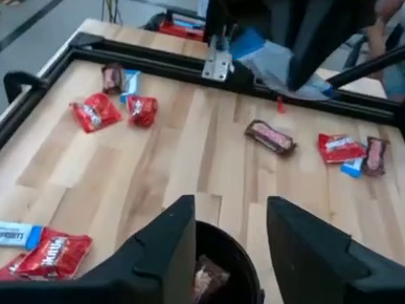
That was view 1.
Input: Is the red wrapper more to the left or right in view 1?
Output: left
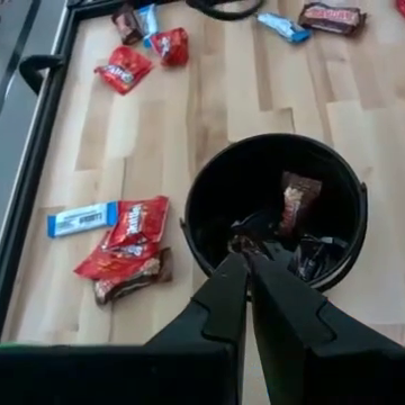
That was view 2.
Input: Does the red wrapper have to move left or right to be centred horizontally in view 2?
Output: right
